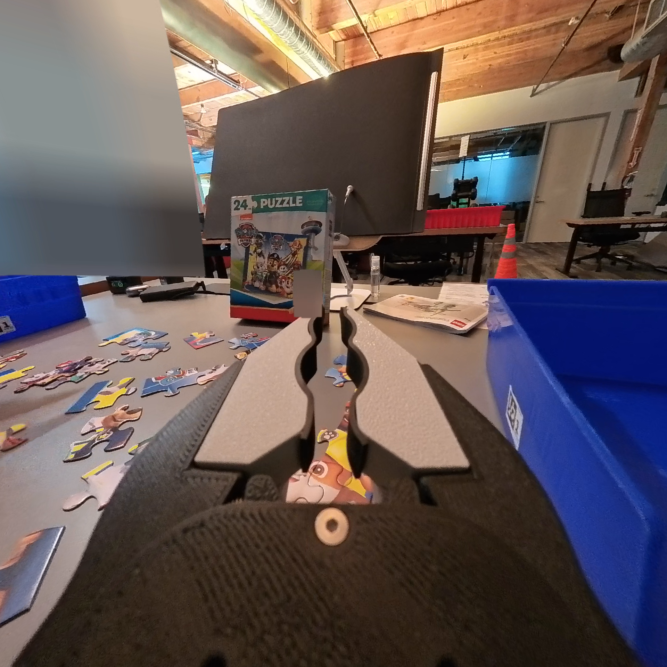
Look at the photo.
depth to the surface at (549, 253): 16 ft.
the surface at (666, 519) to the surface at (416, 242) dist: 6 ft.
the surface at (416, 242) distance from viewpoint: 6 ft.
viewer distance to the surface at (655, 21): 10 ft.
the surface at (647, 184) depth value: 15 ft.
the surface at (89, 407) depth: 1 ft.
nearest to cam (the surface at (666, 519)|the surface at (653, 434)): The surface at (666, 519).
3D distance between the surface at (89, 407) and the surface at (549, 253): 21 ft.
